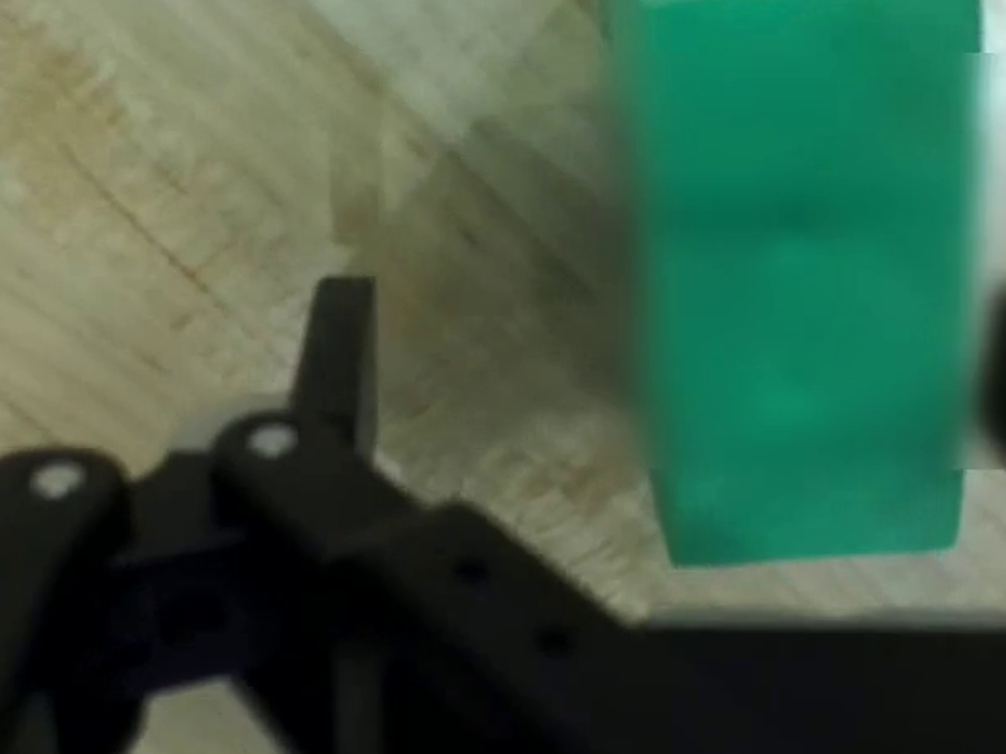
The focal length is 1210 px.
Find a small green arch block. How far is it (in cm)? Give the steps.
Position in the image: (809, 265)
Opposite edges: (635, 253), (978, 231)
Size in the image = √((978 - 635)² + (253 - 231)²) = 344 px
True size ≈ 4.0 cm
Distance from the camera = focal length × true size / size in the image = 1210 × 4.0 / 344 = 14.1 cm
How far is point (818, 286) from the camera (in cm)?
14.5
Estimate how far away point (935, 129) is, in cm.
13.8
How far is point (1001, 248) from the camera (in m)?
0.18
